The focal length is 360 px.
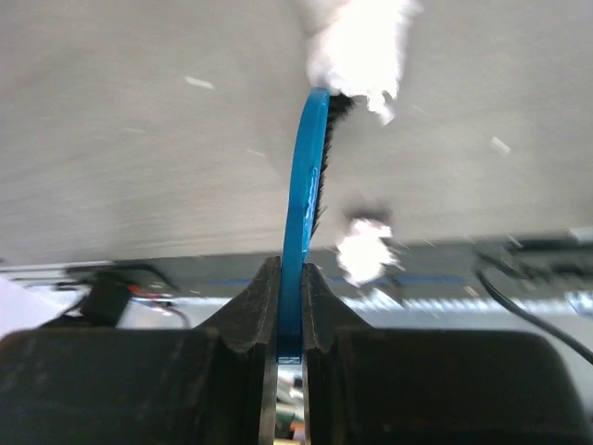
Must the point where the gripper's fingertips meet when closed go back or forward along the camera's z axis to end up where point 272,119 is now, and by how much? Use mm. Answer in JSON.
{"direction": "forward", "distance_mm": 91}

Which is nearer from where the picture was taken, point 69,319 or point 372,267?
point 372,267

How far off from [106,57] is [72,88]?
0.164 ft

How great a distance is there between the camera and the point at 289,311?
11.1 cm

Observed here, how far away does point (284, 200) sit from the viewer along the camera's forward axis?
0.31m

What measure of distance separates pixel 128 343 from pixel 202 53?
21.3 cm

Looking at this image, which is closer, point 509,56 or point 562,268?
point 509,56

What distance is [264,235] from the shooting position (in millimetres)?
363

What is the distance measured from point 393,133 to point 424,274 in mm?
174

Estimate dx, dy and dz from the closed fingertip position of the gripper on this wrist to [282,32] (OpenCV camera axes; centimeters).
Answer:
(-0.6, -11.8, 4.1)

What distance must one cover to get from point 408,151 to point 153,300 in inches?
20.41

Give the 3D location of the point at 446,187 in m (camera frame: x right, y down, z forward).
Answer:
(0.103, -0.024, 0.252)

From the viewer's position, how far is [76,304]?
0.49 metres

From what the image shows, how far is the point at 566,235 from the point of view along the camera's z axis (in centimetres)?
26.6

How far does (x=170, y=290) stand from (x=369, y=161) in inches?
15.68

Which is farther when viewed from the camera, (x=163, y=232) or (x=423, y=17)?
(x=163, y=232)

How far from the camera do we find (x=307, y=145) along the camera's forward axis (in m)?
0.14

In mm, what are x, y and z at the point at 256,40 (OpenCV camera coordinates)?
(-23, -99, 197)

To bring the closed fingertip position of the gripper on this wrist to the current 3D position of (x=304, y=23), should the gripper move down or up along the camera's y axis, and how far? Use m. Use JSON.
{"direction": "up", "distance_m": 0.119}

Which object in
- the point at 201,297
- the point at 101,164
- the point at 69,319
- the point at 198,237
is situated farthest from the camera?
the point at 201,297

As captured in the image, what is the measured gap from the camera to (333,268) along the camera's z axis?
38.1cm

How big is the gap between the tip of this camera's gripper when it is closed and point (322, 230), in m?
0.18

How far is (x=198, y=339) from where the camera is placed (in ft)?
0.13

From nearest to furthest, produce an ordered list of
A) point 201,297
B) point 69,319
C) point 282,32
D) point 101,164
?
point 282,32, point 101,164, point 69,319, point 201,297

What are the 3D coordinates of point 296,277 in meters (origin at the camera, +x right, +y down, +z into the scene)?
(0.000, 0.018, 0.117)

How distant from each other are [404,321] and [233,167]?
0.30 meters

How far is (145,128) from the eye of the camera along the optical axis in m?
0.28
